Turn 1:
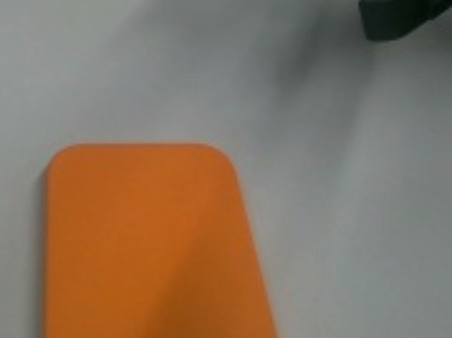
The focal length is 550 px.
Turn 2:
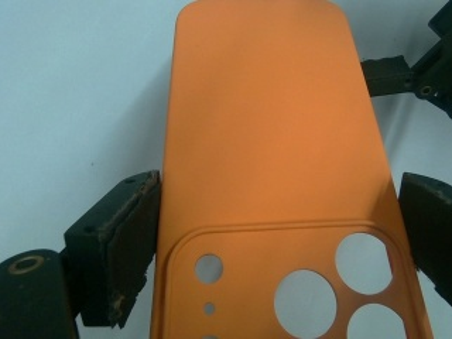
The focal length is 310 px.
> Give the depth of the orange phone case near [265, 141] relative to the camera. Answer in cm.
about 9.5 cm
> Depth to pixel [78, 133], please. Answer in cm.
about 19.0 cm
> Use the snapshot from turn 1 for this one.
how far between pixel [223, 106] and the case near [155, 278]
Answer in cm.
about 10.1 cm
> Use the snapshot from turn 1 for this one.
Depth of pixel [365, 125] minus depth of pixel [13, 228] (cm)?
about 7.5 cm
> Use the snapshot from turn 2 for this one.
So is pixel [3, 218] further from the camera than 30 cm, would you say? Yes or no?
no
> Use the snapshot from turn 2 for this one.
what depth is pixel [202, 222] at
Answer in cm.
about 8.7 cm
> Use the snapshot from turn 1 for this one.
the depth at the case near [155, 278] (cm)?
about 18.9 cm
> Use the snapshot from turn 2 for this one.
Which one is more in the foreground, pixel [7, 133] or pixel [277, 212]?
pixel [277, 212]
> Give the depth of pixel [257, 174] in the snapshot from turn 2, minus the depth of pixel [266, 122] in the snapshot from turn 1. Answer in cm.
-17.0 cm
